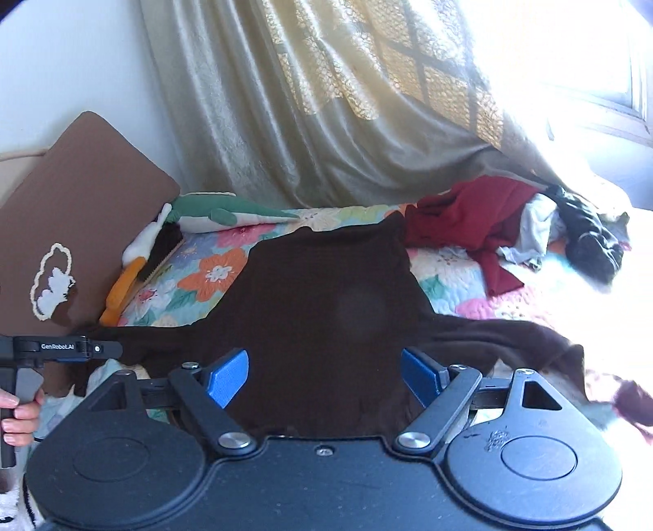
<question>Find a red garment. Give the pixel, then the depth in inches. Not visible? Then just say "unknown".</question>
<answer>column 469, row 221, 20 inches</answer>
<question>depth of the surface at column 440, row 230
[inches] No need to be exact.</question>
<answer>21 inches.</answer>
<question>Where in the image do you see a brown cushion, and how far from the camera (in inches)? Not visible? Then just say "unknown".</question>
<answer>column 82, row 196, 19 inches</answer>
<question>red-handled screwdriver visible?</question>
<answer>No.</answer>
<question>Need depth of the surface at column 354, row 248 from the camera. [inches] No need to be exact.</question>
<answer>24 inches.</answer>
